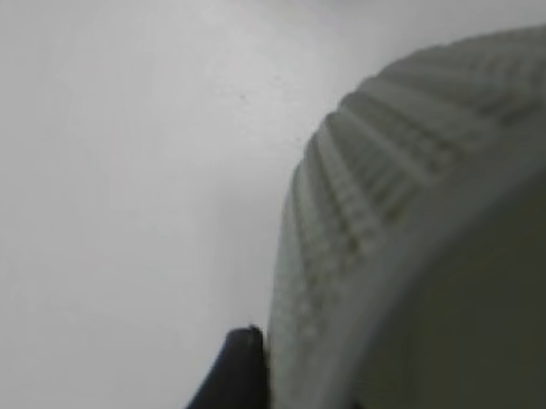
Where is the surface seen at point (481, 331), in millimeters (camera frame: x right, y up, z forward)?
(53, -32, 174)

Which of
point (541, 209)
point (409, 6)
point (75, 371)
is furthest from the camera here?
point (75, 371)

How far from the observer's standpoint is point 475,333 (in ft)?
0.57

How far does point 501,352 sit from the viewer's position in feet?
0.58

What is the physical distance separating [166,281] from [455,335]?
0.377 feet

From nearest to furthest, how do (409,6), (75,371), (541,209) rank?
1. (541,209)
2. (409,6)
3. (75,371)

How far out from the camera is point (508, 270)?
0.17m

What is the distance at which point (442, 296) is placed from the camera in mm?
169

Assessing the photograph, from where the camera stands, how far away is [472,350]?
0.17 meters

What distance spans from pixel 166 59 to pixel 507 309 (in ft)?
0.44

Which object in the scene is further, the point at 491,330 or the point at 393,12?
the point at 393,12

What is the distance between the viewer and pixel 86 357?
0.845 feet

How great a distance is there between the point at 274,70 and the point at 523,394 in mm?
125

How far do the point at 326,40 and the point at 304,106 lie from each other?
2.3 centimetres

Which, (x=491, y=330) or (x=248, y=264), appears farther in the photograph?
(x=248, y=264)

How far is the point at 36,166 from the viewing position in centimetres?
24.1

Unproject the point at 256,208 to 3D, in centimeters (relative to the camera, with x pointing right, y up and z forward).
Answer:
(-0.6, -0.1, 24.0)

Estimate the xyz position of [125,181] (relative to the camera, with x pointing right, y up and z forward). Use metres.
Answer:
(-0.053, 0.008, 0.240)

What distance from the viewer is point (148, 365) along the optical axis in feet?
0.84

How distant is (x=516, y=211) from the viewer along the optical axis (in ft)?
0.56

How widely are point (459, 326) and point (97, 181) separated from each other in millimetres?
136

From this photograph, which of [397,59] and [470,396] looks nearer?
[470,396]

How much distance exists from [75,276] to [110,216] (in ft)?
0.09
